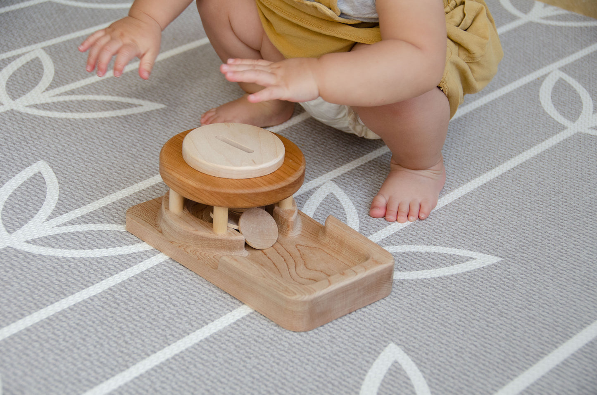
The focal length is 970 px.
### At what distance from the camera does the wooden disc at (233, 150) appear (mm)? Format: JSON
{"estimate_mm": 955}

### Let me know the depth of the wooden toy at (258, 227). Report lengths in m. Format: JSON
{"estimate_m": 0.979}

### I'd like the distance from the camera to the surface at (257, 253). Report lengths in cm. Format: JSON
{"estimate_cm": 97.4}

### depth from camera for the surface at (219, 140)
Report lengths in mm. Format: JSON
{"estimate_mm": 973}

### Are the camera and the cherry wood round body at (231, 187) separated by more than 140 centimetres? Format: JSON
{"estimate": false}

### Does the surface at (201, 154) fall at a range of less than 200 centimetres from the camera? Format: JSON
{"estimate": true}

